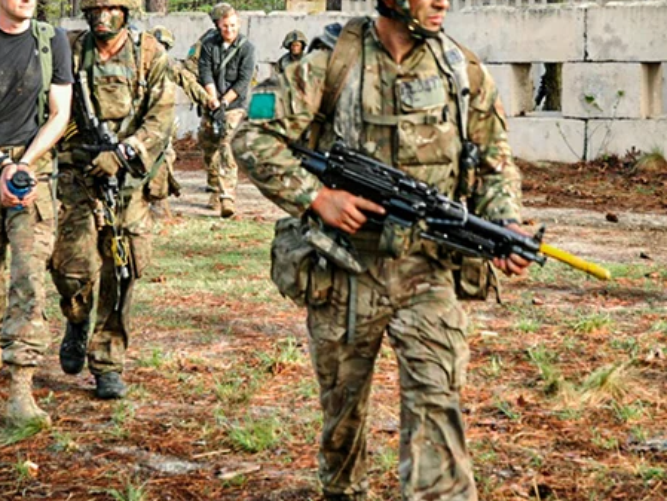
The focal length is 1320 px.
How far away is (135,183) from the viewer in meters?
6.76

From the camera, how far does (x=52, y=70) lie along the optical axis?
6.40 metres

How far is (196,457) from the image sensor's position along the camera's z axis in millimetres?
5682

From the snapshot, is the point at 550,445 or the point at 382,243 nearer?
the point at 382,243

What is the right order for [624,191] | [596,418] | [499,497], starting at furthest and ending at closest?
[624,191]
[596,418]
[499,497]

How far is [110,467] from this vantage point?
18.3ft

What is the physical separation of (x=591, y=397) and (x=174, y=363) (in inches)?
94.6

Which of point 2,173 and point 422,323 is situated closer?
point 422,323

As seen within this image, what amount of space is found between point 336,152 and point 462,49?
573 mm

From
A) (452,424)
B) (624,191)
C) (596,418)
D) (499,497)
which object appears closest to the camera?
(452,424)

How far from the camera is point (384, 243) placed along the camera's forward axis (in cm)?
409

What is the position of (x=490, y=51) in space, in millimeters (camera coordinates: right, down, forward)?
(2113, -2671, 17695)

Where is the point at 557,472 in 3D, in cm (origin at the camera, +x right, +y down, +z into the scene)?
(91, 89, 533)

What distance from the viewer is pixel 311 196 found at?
410 cm

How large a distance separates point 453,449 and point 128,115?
3.53 metres

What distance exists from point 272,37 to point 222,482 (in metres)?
15.6

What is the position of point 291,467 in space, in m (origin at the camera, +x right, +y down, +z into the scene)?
(-0.17, 0.90, 5.49)

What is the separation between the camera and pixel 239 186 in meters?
16.5

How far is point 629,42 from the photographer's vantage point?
645 inches

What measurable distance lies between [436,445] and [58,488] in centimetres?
201

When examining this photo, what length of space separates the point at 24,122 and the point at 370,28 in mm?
2633

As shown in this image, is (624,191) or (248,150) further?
(624,191)

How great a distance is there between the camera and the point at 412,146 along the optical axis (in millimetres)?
4184
